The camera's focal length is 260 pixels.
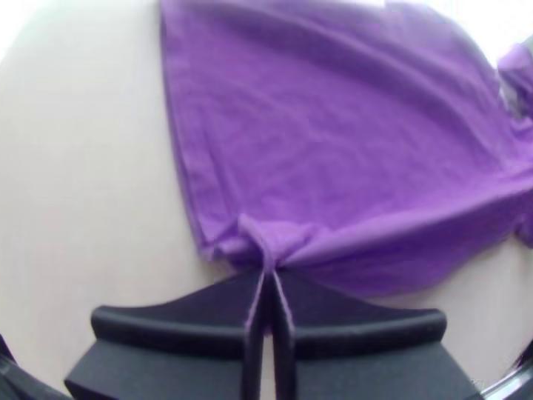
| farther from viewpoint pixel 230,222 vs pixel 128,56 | pixel 128,56 |
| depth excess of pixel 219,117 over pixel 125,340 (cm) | 16 |
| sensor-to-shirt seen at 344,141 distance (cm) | 22 |
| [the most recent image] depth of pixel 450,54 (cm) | 31 |
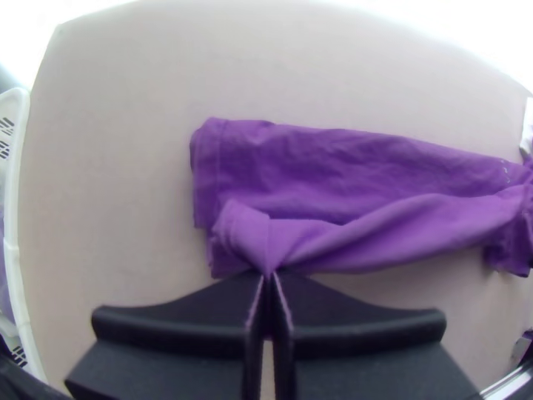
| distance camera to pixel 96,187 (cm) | 23 |
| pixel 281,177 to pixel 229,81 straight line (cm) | 13 |
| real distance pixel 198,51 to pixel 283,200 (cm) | 21 |
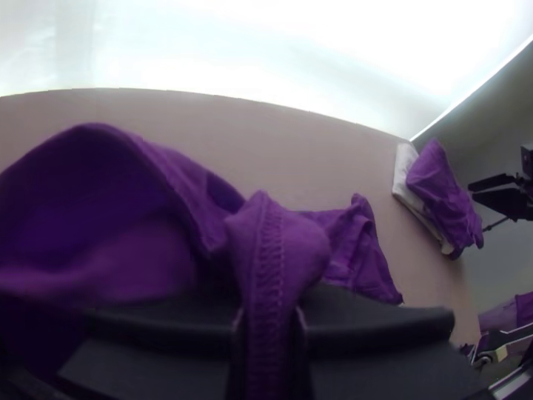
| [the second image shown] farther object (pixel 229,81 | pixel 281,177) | pixel 229,81 |
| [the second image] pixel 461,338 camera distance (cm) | 27 |
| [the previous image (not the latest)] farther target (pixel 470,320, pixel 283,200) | pixel 470,320 |
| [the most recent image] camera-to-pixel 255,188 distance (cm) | 37 |
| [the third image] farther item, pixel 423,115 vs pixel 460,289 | pixel 423,115 |
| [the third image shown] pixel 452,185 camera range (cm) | 57 |
